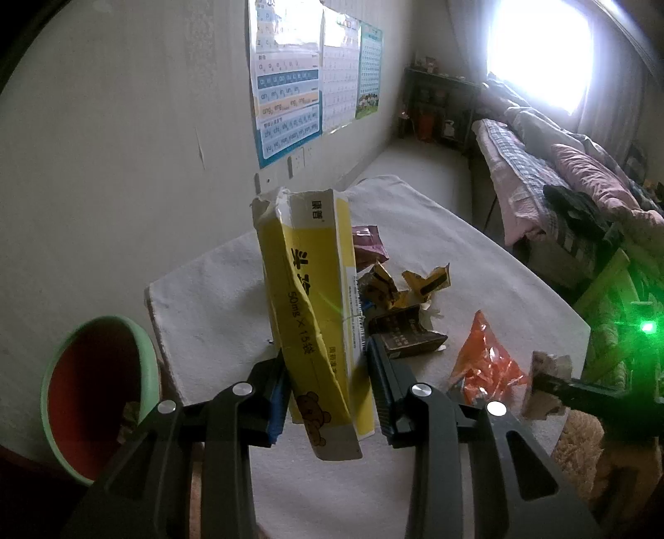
Guess how far the surface at <229, 350> is from the lens. I need it in cm. ~26.5 centimetres.
how far is the surface at <229, 350> from the surface at <128, 166> in real life
I need it in cm. ~38.9 centimetres.
Which one's nearer, the surface at <302, 269> or the surface at <478, 167>? The surface at <302, 269>.
Say the depth of the surface at <156, 246>. I need it in cm. ~45.4 centimetres.
I need to know: is the surface at <491, 165> over 53 centimetres from the camera? Return a boolean. True
